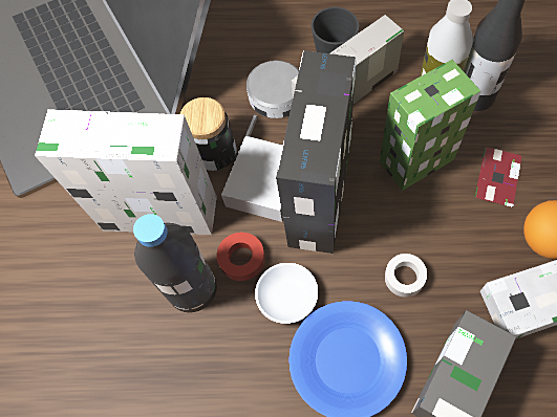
Question: Need to know how much deeper the laptop at (81, 49) is than pixel (276, 209). In inches, please. Return JSON.
Answer: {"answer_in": 6.5}

Question: Need to know how much deeper pixel (360, 331) is than the box at (317, 151). In inches, please. Return JSON.
Answer: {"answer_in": 4.5}

Question: Need to know how much deeper pixel (326, 14) is than pixel (515, 295). In inches, please. Return JSON.
Answer: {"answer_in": 6.2}

Question: Need to know how much deeper pixel (491, 0) is than pixel (320, 405). In inches, please. Return JSON.
Answer: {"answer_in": 10.0}

Question: Need depth of pixel (196, 414) from the camera. In inches, please. Return JSON.
Answer: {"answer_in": 28.3}

